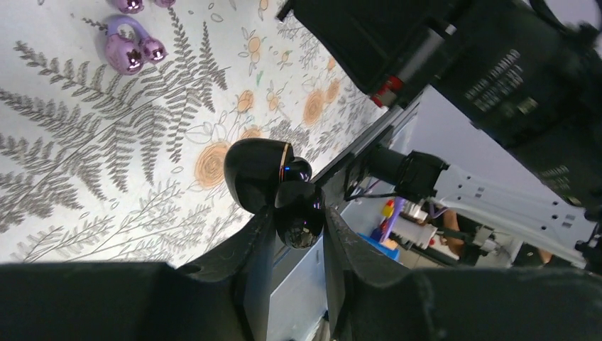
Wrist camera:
How far is the glossy black charging case seen at (258, 174) from me, looking through this camera? A rough figure will do. Spell it out.
Answer:
one hundred thirty millimetres
Distance from the spot at pixel (63, 65) to the spot at pixel (144, 94)? A rough figure will do. Spell it out.
Answer:
forty-two millimetres
Please tell me the depth of the spot at pixel (288, 229) as seen from the camera. A rough figure will do. Spell it out.
Answer:
one hundred twenty-eight millimetres
How far into the scene is the spot at pixel (255, 71), counting from the camera? A rough figure will do. Spell it out.
Answer:
two hundred forty-six millimetres
Which has the larger distance to the camera, the spot at pixel (63, 65) or the spot at pixel (385, 67)?
Answer:
the spot at pixel (385, 67)
What depth would a depth sensor at the camera report for the spot at pixel (53, 30)? A rough figure will do. Spell it out.
Answer:
one hundred thirty-one millimetres
How far is the spot at pixel (144, 94) from me, looking through this camera? A rough figure will do. Spell it out.
Answer:
one hundred seventy-six millimetres
Would you say the spot at pixel (183, 121) lies more than 100 millimetres from where the camera is? Write 1 for yes and 0 for no.
Answer:
1
